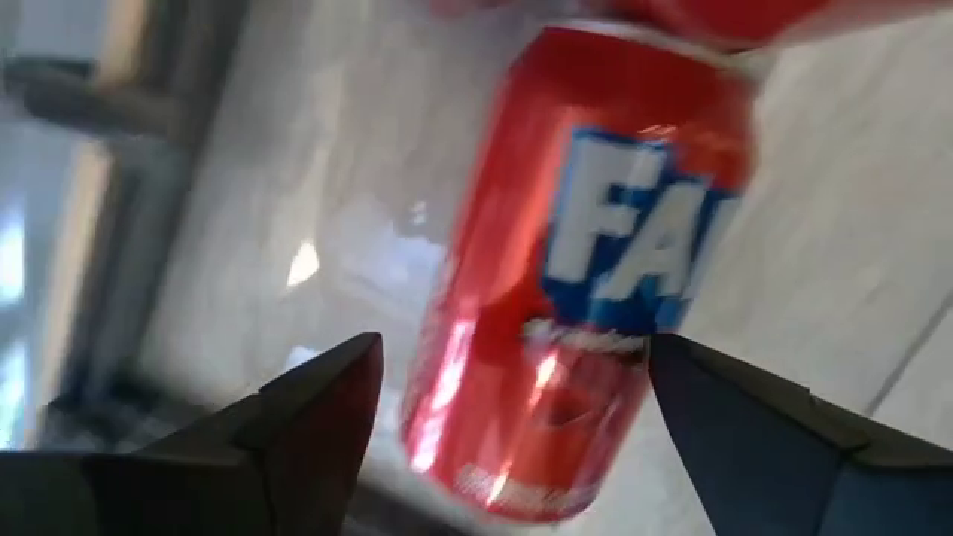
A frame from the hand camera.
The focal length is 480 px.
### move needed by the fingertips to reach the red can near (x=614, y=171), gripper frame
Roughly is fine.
12 millimetres right; 44 millimetres up; 15 millimetres back

